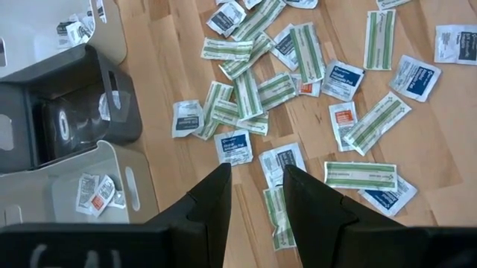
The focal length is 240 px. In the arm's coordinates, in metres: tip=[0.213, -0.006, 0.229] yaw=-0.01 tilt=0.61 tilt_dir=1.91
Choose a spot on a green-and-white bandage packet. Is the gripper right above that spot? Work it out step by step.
Green-and-white bandage packet: at (367, 176)
Spot straight below the gripper: (286, 186)
Offset right in the picture ≈ 0.101 m
Offset up in the picture ≈ 0.012 m
Picture right, in the arm's axes = (cos(yaw), sin(yaw)) = (cos(-0.01), sin(-0.01)) = (1.000, -0.010)
Picture up, in the arm's axes = (-sin(yaw), cos(yaw)) = (0.010, 1.000)
Move = offset right × picture right + offset up × picture up = 0.101 × (1.000, -0.010) + 0.012 × (0.010, 1.000) = (0.101, 0.011) m
New position = tip + move = (0.213, -0.006) + (0.101, 0.011) = (0.314, 0.005) m
Length of the move = √(0.101² + 0.011²) = 0.102 m
Lined up (within 0.02 m)? 0.102 ≥ 0.02, so no
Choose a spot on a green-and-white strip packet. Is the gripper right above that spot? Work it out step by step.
Green-and-white strip packet: at (391, 108)
Spot straight below the gripper: (286, 186)
Offset right in the picture ≈ 0.138 m
Offset up in the picture ≈ 0.098 m
Picture right, in the arm's axes = (cos(yaw), sin(yaw)) = (cos(-0.01), sin(-0.01)) = (1.000, -0.010)
Picture up, in the arm's axes = (-sin(yaw), cos(yaw)) = (0.010, 1.000)
Move = offset right × picture right + offset up × picture up = 0.138 × (1.000, -0.010) + 0.098 × (0.010, 1.000) = (0.139, 0.097) m
New position = tip + move = (0.213, -0.006) + (0.139, 0.097) = (0.352, 0.091) m
Length of the move = √(0.139² + 0.097²) = 0.169 m
Lined up (within 0.02 m)? 0.169 ≥ 0.02, so no
